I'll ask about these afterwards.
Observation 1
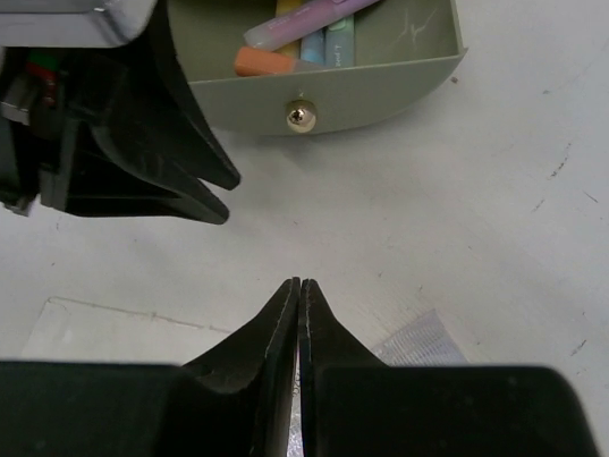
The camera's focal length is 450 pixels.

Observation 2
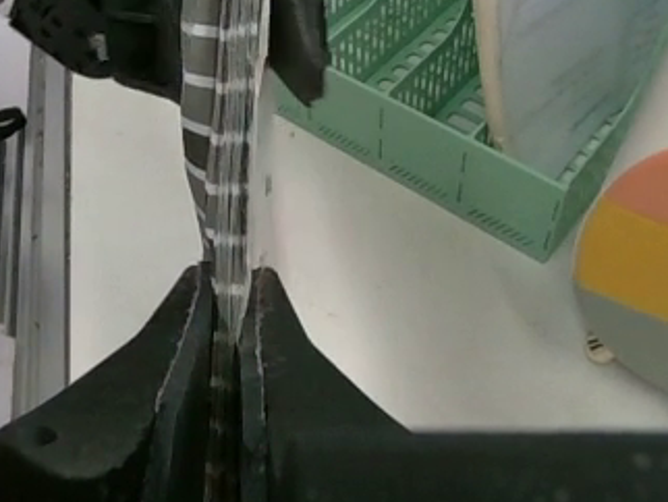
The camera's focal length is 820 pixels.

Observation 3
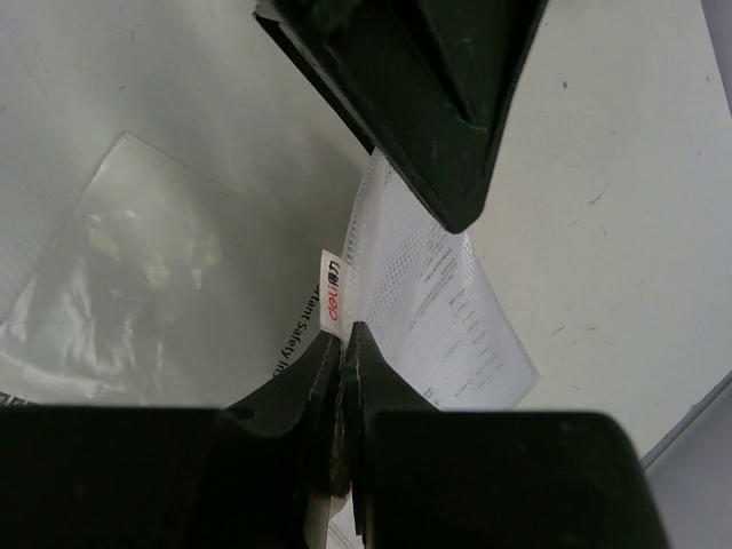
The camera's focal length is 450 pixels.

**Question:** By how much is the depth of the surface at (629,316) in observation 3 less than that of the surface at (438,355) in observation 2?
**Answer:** 0.155 meters

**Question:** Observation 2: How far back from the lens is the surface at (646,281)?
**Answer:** 0.501 meters

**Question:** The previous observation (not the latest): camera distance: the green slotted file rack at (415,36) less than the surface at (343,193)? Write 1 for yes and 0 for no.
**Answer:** 0

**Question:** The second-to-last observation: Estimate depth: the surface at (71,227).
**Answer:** 0.688 meters

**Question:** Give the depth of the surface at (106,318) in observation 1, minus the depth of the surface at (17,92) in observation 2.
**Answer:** -0.443 meters

